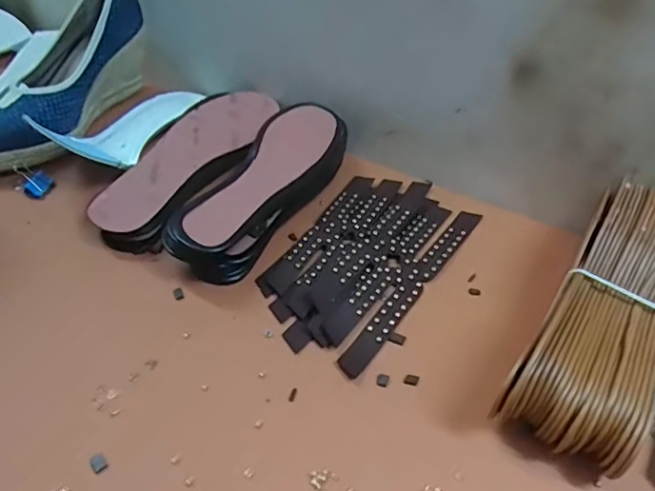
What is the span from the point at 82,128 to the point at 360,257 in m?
0.30

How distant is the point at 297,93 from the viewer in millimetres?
567

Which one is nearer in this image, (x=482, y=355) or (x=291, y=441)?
(x=291, y=441)

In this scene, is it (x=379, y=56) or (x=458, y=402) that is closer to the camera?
(x=458, y=402)

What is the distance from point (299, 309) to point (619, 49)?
0.31 m

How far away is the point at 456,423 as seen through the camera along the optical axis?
0.37 meters

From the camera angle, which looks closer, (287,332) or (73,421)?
(287,332)

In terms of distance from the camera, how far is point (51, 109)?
465 mm

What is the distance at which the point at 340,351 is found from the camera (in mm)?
396

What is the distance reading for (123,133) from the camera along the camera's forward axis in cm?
52.7

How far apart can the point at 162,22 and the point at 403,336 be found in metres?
0.41

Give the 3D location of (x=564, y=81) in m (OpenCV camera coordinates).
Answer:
(0.191, -0.133, 0.446)

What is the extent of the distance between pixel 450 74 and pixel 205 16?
260mm

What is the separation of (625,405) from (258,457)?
224 millimetres

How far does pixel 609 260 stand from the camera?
40.0 centimetres

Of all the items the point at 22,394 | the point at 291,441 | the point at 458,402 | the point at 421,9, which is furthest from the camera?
the point at 421,9

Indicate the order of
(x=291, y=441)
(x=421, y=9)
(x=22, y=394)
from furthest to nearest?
(x=421, y=9) → (x=22, y=394) → (x=291, y=441)

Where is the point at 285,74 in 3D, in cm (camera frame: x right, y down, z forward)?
(-4.5, -18.0, 56.3)

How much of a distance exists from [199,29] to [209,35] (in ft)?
0.04

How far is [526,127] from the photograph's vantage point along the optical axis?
483 mm

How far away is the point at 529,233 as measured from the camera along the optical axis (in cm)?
50.2

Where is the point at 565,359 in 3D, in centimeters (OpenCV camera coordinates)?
(15.0, 7.2, 34.7)

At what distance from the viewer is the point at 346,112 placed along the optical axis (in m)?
0.56
